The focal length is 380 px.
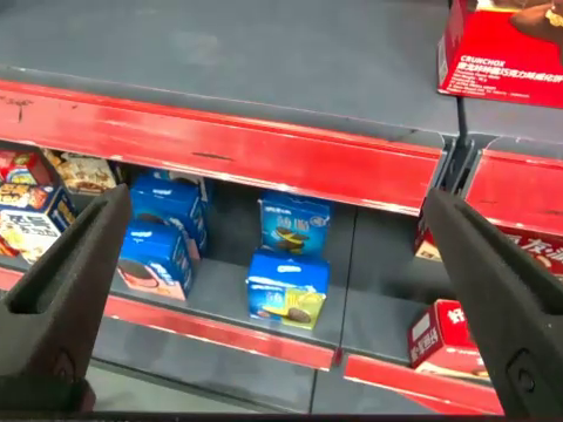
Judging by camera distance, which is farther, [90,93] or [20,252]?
[20,252]

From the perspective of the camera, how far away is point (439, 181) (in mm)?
225

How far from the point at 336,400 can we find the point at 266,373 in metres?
0.161

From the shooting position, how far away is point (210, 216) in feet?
2.219

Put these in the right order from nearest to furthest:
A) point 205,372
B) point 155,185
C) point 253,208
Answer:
point 155,185
point 253,208
point 205,372

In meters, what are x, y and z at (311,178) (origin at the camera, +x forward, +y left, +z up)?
(0.232, -0.017, 0.019)

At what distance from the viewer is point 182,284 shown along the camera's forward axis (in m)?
0.547

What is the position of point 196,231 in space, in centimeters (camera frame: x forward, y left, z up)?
(56.8, 12.8, -3.1)

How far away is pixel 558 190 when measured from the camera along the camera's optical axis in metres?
0.212

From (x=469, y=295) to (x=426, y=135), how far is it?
0.132 m

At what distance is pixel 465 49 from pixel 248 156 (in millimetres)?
130

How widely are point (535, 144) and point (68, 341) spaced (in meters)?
0.228

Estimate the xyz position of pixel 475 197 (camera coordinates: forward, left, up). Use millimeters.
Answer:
(223, -108, 8)

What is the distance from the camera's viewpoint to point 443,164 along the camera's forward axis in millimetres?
219

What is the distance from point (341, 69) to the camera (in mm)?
245

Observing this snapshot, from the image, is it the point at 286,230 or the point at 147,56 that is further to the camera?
the point at 286,230

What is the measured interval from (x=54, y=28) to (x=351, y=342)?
1.665ft

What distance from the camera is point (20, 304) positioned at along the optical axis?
0.247 feet

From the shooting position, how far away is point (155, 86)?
232mm

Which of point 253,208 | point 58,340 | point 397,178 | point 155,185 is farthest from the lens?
point 253,208

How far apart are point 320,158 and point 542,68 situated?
0.398 ft

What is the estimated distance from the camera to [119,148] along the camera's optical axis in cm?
24.5

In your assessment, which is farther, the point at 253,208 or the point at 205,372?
the point at 205,372
